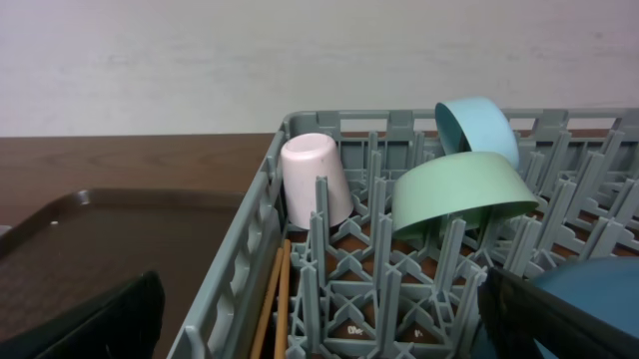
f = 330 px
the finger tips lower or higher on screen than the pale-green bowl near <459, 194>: Lower.
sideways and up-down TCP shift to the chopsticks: Left by 0.028 m and down by 0.129 m.
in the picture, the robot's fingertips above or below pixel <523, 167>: Below.
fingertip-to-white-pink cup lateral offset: Left by 0.007 m.
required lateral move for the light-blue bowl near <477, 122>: Right.
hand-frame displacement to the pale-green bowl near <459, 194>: Right by 0.103 m, down by 0.037 m and forward by 0.137 m.
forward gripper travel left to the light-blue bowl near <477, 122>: 0.245 m.
